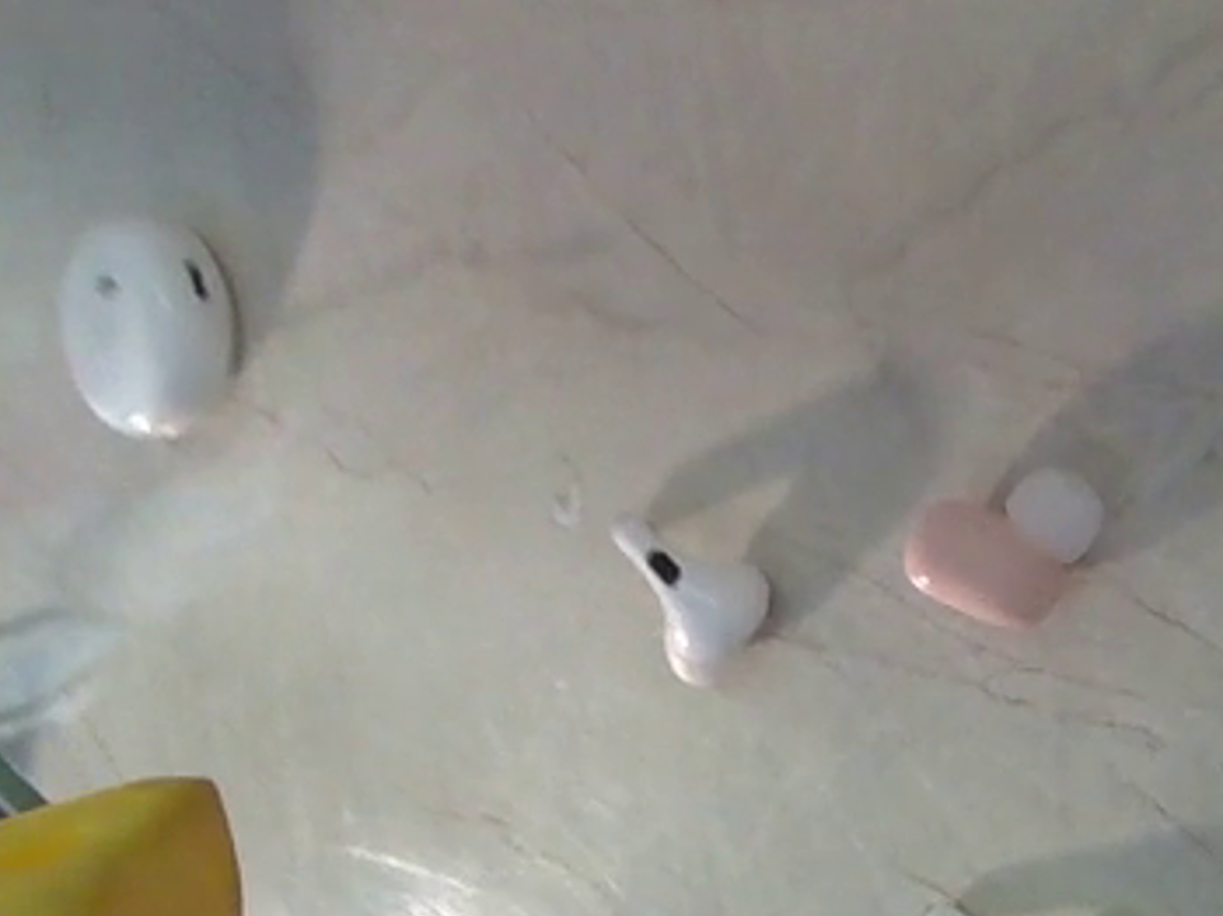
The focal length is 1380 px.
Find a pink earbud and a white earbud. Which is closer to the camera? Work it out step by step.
Pink earbud: at (990, 550), depth: about 17.8 cm
White earbud: at (697, 603), depth: about 21.0 cm
Comparison: 17.8 < 21.0
Closer: pink earbud
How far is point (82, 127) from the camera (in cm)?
33.4
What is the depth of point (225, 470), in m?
0.312
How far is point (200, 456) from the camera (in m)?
0.318
